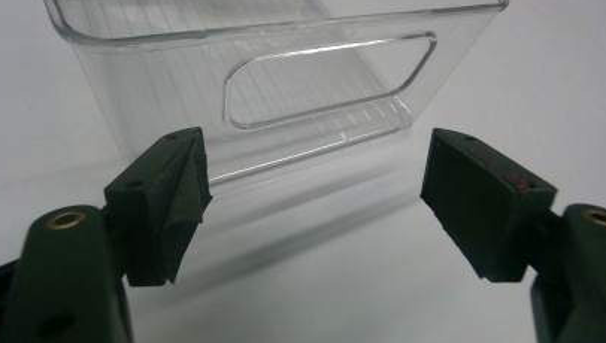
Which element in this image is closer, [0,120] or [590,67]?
[0,120]

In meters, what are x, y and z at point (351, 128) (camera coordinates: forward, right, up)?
(0.184, 0.027, 0.024)

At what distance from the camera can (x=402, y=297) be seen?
0.466 ft

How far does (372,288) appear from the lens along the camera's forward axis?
0.462ft

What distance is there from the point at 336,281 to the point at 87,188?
4.42 inches

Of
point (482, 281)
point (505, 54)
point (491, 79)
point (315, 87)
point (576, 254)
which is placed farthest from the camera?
point (505, 54)

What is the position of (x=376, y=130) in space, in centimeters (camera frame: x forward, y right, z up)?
(18.9, 4.3, 2.4)

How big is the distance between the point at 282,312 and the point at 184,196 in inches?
2.71

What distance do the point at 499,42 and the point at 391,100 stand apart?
151 millimetres

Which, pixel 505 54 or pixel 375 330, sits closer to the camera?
pixel 375 330

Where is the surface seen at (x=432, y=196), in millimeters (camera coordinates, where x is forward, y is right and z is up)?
(109, 43, -8)

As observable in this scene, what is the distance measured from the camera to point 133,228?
0.07 meters

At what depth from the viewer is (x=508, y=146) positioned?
0.21 meters

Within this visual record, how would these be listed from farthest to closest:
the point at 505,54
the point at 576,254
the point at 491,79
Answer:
the point at 505,54
the point at 491,79
the point at 576,254

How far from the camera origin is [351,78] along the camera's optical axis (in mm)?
208

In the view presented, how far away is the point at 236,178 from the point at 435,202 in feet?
0.29

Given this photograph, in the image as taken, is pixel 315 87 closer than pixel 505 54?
Yes

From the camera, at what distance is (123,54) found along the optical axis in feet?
0.25

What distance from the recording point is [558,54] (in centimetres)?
29.3

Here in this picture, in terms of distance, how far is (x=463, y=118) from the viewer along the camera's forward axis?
21.4 centimetres

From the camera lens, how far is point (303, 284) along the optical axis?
135 millimetres

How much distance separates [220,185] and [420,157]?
11.3cm

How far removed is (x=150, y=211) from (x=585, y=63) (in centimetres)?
38.3
